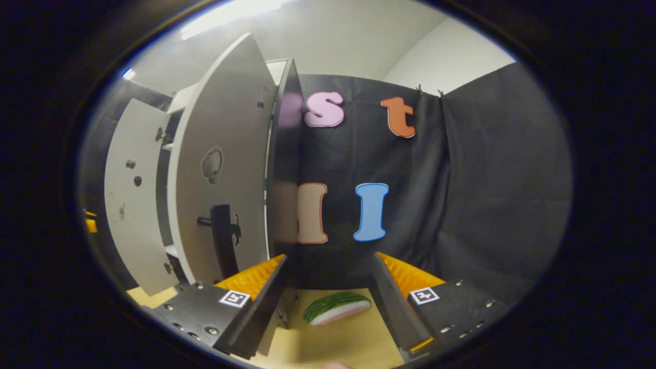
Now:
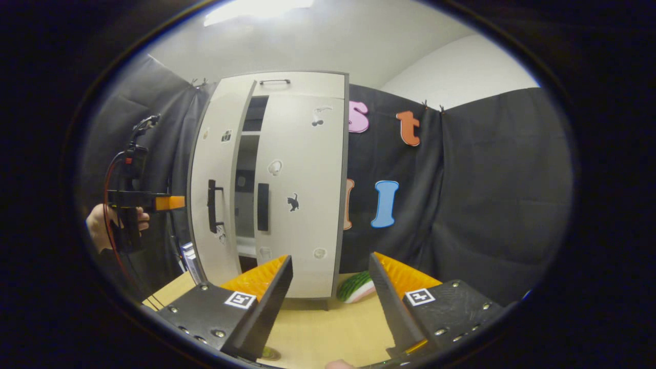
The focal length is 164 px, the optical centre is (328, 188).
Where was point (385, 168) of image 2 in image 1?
[368, 167]
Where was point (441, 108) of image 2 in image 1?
[439, 93]
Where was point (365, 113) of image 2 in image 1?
[339, 103]
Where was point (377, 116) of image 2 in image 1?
[356, 105]
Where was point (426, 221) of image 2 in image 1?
[429, 231]
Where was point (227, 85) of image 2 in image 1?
[180, 96]
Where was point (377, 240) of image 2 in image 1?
[363, 256]
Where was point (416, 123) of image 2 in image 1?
[408, 110]
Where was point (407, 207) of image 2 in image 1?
[402, 214]
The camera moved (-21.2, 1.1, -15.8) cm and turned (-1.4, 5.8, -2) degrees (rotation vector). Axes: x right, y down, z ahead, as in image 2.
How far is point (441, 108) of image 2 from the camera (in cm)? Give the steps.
In image 1: (439, 93)
Lens distortion: too large to triangulate
Depth ≈ 100.1 cm
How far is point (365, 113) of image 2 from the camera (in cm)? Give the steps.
In image 1: (339, 103)
Lens distortion: too large to triangulate
Depth ≈ 85.1 cm
